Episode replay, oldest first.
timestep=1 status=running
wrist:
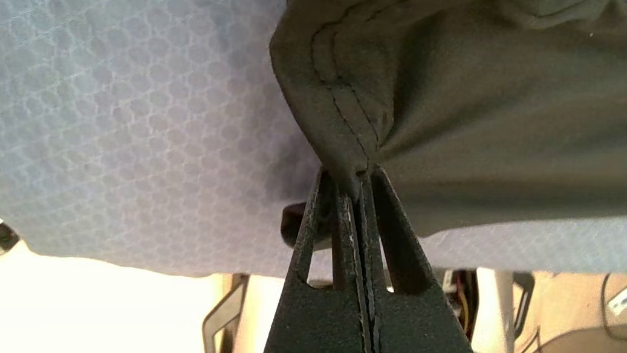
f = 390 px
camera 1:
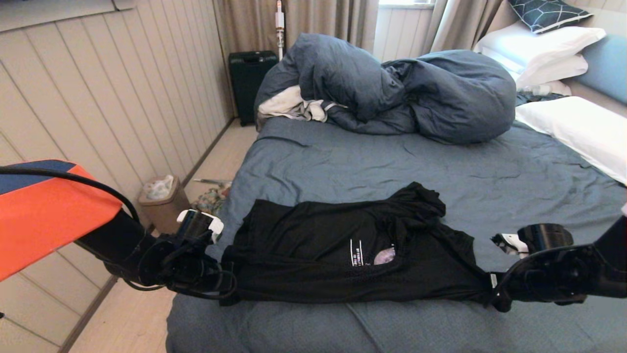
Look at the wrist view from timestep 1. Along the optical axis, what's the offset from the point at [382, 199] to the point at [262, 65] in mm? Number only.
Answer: 25
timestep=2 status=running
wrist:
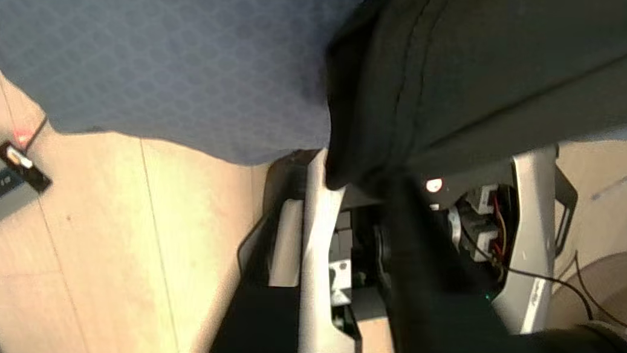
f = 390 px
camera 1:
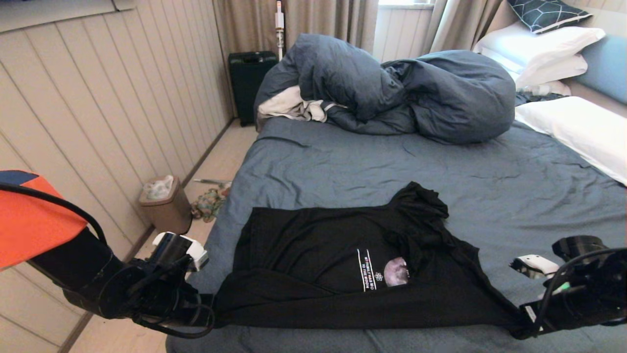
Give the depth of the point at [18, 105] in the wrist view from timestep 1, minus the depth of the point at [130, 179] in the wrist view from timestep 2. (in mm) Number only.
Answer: -565
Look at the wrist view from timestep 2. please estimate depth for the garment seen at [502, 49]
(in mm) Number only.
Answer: 132
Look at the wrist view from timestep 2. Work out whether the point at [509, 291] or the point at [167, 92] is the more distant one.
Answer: point at [509, 291]
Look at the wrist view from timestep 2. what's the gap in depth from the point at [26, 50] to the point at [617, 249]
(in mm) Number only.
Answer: 768
